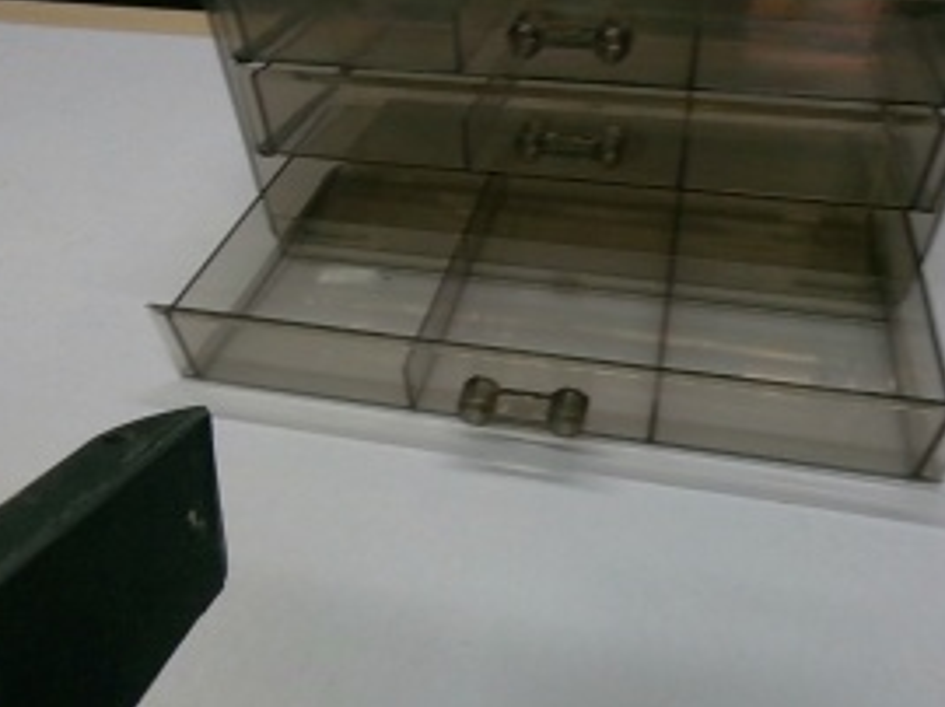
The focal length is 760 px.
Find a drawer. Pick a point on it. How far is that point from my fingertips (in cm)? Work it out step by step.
Where the fingertips would meet: at (579, 442), depth ≈ 11.2 cm
Drawer: at (561, 306), depth ≈ 26.6 cm
Forward = object depth - fingertip depth = 26.6 - 11.2 = 15.4 cm
Right of the fingertips ≈ 0.6 cm
Down from the fingertips ≈ -3.6 cm
Distance = √(forward² + right² + down²) = √(15.4² + 0.6² + (-3.6)²) = 15.8 cm
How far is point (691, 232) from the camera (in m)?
0.30
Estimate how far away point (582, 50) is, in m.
0.22
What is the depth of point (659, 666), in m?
0.17
